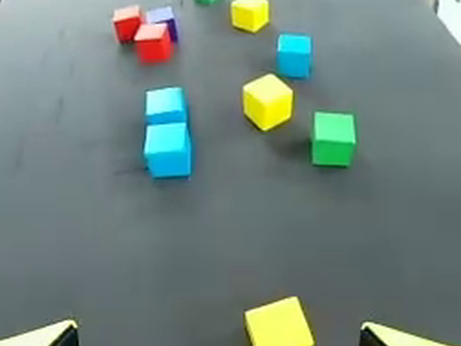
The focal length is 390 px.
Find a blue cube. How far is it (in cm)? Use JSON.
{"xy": [169, 141], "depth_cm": 28.3}
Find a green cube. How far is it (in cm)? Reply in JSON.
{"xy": [335, 138], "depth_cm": 27.2}
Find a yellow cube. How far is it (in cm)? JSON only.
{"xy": [278, 330], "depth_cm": 19.8}
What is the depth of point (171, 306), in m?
0.240
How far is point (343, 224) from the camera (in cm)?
26.4
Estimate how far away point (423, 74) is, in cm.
35.4
